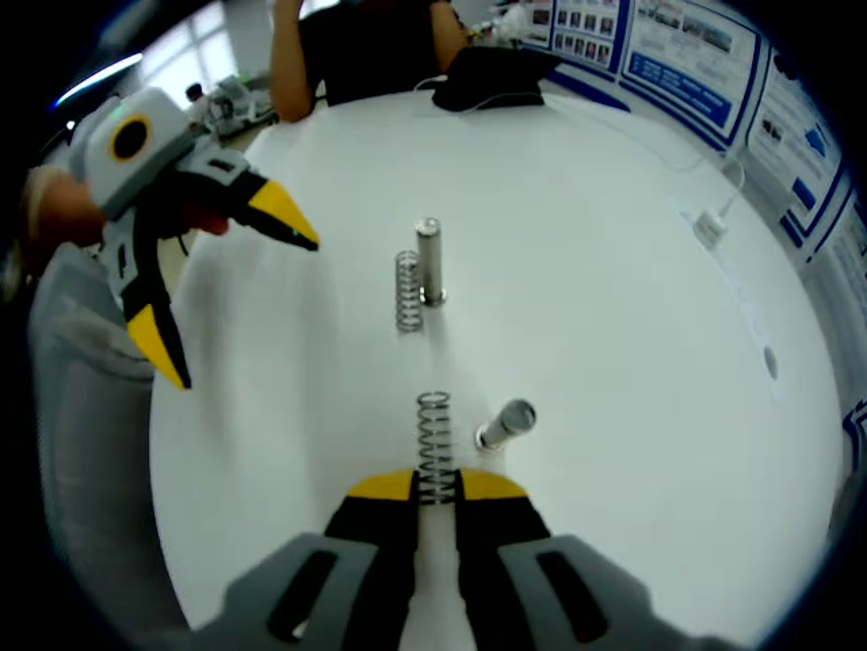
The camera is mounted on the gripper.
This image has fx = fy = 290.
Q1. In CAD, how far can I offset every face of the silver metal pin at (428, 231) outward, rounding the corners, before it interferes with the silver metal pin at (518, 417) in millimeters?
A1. 74 millimeters.

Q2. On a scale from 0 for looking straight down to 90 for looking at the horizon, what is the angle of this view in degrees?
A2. 30°.

